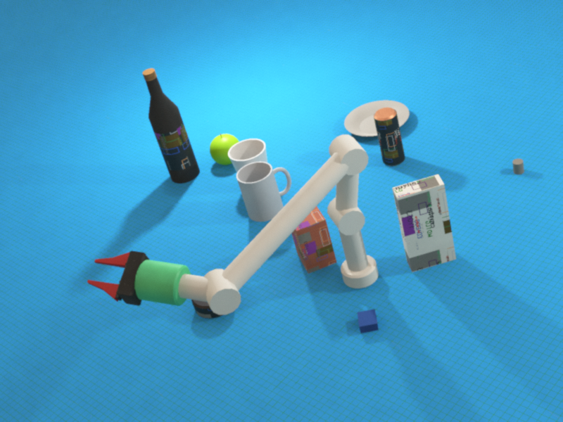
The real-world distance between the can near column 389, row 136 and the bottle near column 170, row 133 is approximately 0.53 m.
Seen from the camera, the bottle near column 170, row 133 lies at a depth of 2.23 m.
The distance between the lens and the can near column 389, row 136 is 2.11 m.
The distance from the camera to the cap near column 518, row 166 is 2.01 m.
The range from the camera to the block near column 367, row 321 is 1.74 m.
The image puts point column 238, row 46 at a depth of 2.87 m.
